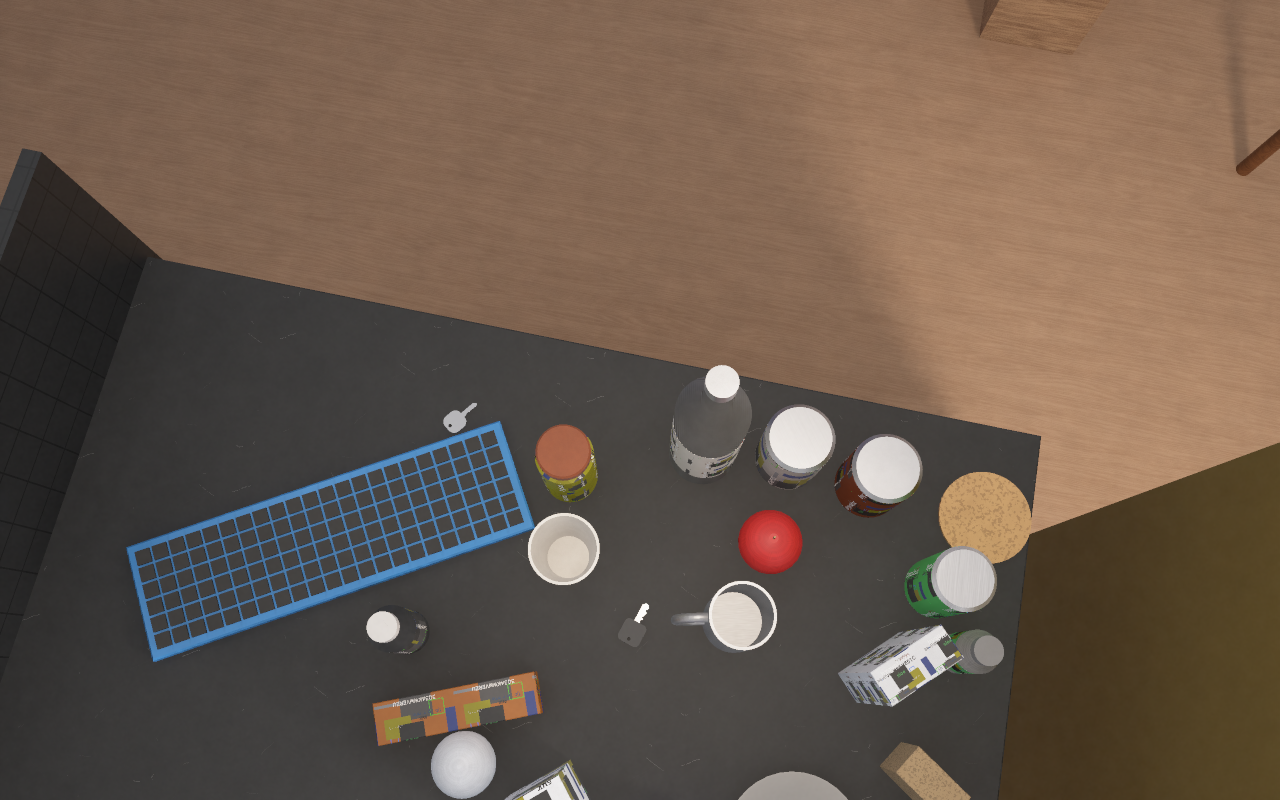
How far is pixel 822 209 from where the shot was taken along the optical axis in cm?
213.6

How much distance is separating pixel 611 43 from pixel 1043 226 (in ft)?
3.10

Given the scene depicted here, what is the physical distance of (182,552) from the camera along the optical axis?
46.97 inches

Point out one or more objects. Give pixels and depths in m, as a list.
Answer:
- coaster (985, 515): 1.217 m

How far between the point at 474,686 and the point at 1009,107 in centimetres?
166.6

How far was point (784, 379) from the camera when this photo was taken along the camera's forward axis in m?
2.05

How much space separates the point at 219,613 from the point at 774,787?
62.5 centimetres

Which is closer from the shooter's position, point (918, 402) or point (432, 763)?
point (432, 763)

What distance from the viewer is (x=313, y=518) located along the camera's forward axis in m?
1.20

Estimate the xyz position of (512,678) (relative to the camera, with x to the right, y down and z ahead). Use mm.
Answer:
(-134, 294, 1139)

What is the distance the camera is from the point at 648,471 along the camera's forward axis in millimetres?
1232

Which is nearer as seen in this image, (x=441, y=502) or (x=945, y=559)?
(x=945, y=559)

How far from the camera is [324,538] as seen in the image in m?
1.20

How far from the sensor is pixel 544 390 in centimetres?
125.6

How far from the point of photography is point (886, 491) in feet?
3.66

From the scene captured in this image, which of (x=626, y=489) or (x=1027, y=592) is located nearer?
(x=626, y=489)

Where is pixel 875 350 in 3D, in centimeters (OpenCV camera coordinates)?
(45.0, -9.5, 206.3)

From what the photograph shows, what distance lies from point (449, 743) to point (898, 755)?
0.46 m
